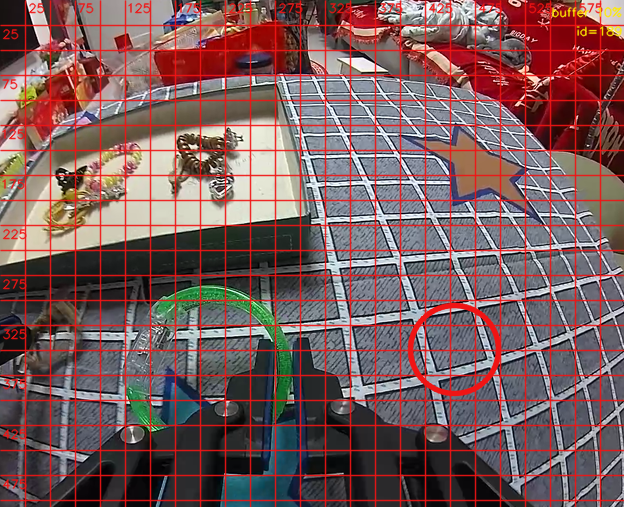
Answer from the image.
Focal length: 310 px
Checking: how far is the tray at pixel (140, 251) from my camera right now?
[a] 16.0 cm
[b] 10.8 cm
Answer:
[a]
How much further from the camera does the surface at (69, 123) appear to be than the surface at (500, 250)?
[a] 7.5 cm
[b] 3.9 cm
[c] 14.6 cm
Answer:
[c]
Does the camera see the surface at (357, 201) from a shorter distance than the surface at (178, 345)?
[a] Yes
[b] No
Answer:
[b]
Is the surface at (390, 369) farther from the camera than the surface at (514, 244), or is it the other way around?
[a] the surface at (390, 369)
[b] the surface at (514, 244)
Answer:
[b]
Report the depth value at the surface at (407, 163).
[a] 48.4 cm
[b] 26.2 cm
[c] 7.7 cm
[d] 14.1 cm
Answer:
[b]
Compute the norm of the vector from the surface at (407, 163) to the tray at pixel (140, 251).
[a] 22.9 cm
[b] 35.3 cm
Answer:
[a]
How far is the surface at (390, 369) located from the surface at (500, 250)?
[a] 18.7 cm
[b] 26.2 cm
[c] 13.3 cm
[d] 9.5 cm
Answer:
[c]
